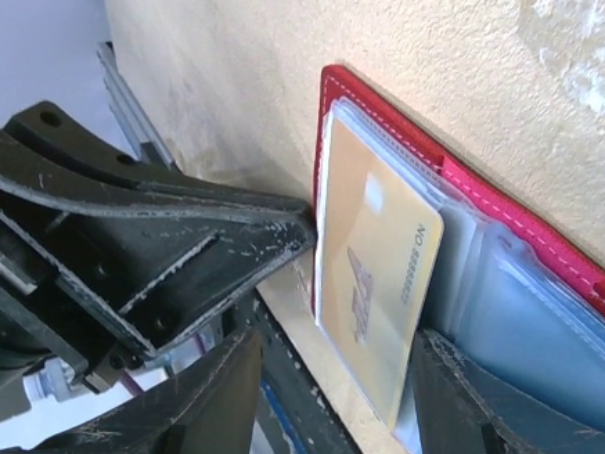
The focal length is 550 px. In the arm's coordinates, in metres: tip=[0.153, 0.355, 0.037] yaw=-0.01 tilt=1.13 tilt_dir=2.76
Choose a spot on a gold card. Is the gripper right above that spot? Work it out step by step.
Gold card: pixel (380, 230)
Spot straight below the gripper: (382, 324)
Error right in the picture ≈ -0.002 m
Error up in the picture ≈ 0.029 m
Picture right, in the arm's axes = (cos(yaw), sin(yaw)) = (cos(-0.01), sin(-0.01)) = (1.000, -0.010)
Picture up, in the arm's axes = (-sin(yaw), cos(yaw)) = (0.010, 1.000)
Move = error right · picture right + error up · picture up = -0.002 · (1.000, -0.010) + 0.029 · (0.010, 1.000) = (-0.002, 0.029) m
Goal = tip + move = (0.153, 0.355) + (-0.002, 0.029) = (0.151, 0.384) m
Distance to move = √((-0.002)² + 0.029²) = 0.029 m
Lined up (within 0.02 m)? 0.029 ≥ 0.02, so no
